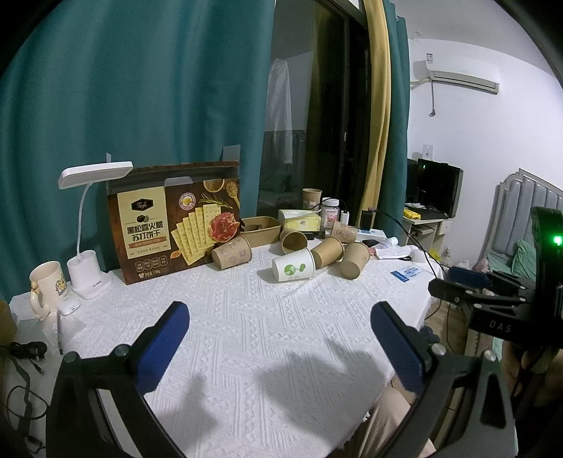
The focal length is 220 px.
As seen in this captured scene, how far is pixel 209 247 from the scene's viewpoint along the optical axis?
21.11 inches

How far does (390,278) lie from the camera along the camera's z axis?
0.508m

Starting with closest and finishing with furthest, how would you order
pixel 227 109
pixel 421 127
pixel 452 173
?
pixel 227 109
pixel 452 173
pixel 421 127

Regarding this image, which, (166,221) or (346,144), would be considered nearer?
(166,221)

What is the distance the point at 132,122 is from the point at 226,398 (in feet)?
1.954

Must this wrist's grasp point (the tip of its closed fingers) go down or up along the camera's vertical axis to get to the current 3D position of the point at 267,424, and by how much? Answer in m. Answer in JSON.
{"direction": "down", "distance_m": 0.184}

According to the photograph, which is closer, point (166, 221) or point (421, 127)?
point (166, 221)

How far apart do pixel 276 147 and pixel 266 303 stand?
134.1 cm

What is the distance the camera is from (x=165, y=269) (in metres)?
0.469

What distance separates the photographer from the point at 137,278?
42.5 cm

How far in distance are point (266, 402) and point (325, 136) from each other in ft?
4.514

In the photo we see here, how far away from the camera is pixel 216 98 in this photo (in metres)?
0.496

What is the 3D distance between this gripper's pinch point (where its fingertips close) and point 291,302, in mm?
305

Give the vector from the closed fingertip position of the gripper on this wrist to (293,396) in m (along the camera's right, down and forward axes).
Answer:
(0.019, 0.170, 0.099)

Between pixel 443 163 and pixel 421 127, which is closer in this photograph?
pixel 443 163

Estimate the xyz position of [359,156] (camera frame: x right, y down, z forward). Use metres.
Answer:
(0.471, -0.491, 1.143)

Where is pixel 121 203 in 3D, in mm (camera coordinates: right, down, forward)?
(-327, -75, 359)

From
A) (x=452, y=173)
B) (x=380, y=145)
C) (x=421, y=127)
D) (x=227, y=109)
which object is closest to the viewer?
(x=227, y=109)

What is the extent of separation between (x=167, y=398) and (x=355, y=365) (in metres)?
0.274

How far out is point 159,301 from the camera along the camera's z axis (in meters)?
0.381

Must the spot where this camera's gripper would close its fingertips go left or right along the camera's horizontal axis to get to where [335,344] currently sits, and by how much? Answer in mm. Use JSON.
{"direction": "right", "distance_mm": 93}

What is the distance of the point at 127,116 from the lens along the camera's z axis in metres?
0.365

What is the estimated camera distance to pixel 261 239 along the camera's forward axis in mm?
657

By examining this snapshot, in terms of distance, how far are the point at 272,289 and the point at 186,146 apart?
456mm

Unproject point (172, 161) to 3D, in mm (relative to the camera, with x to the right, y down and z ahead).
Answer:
(-290, -214, 513)

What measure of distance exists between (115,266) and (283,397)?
0.552 m

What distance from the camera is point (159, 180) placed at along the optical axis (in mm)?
401
